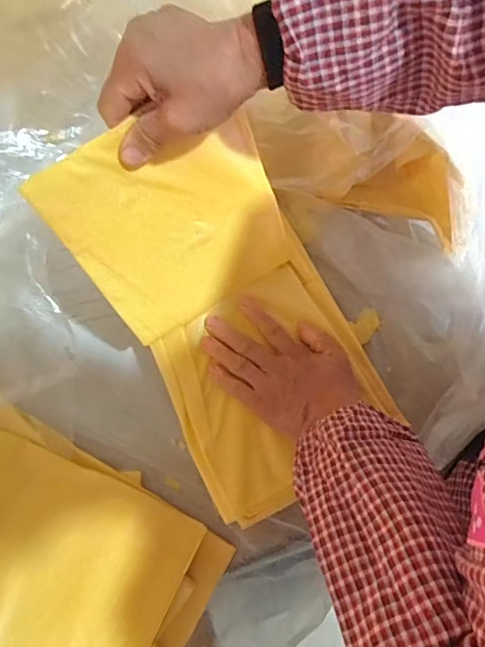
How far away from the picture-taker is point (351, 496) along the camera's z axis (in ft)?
0.937

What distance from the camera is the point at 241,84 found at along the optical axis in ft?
0.995

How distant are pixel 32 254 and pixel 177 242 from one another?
12.2cm

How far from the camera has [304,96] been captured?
0.307m

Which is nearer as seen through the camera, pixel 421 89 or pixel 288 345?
pixel 421 89

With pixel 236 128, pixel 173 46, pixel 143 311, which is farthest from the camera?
pixel 143 311

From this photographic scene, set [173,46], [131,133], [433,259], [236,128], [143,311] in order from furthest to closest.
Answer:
[433,259], [143,311], [236,128], [131,133], [173,46]

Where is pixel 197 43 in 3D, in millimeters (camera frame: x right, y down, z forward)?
(-27, -174, 294)

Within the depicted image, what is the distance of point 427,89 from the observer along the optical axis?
31.0 cm

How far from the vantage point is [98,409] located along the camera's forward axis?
482 mm

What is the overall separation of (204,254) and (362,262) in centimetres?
18.1

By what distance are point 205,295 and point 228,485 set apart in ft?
0.595

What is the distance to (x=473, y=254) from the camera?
44.2cm

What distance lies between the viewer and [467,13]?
261mm

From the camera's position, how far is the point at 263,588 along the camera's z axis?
519 mm

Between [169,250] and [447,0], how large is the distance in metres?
0.263

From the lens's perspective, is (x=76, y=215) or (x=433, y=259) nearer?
(x=76, y=215)

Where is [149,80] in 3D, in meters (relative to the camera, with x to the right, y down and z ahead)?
(-0.059, -0.155, 0.303)

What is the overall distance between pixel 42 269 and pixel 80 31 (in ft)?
0.798

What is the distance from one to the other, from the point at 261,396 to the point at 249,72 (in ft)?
0.833

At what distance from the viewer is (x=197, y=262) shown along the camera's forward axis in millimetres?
428

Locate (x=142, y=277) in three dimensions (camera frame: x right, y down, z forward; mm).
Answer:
(-87, -39, 407)

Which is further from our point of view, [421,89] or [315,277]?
[315,277]
